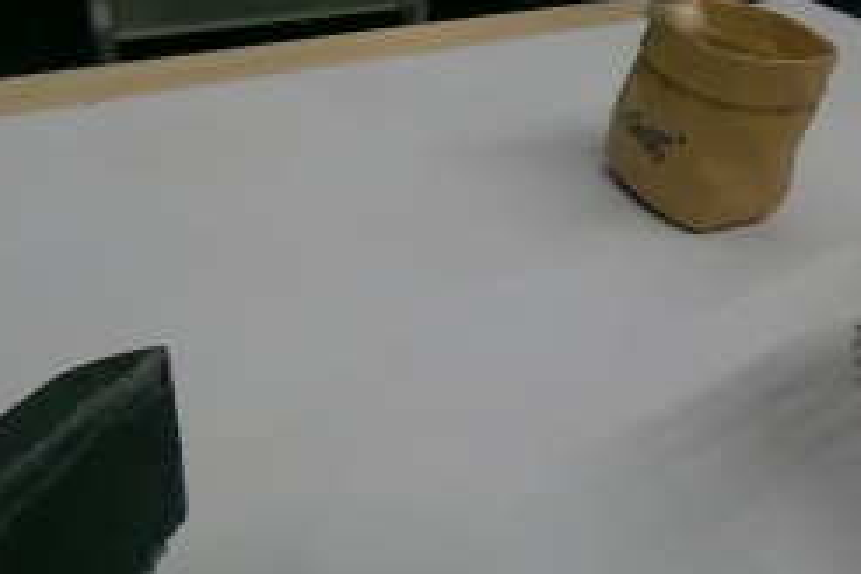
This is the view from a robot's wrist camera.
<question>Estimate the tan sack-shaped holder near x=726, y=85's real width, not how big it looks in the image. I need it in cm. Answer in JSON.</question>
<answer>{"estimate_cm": 8}</answer>
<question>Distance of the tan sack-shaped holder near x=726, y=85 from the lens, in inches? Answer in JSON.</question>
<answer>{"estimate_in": 11}</answer>
